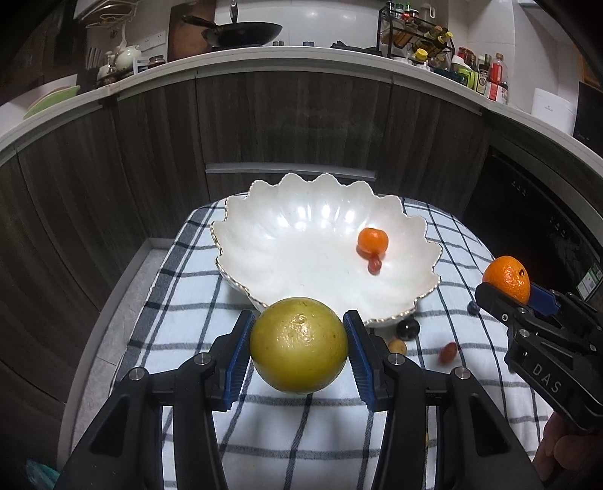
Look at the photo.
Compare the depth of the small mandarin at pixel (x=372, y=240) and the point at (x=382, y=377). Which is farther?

the small mandarin at pixel (x=372, y=240)

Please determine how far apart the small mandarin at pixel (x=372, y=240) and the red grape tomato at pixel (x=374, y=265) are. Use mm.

about 34 mm

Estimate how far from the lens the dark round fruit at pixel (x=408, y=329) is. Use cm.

about 22.6 cm

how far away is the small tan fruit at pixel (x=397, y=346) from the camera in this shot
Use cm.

about 21.0 cm

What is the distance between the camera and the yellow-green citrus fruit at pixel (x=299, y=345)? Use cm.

about 8.7 cm

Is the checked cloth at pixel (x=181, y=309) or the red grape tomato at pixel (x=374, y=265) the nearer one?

the checked cloth

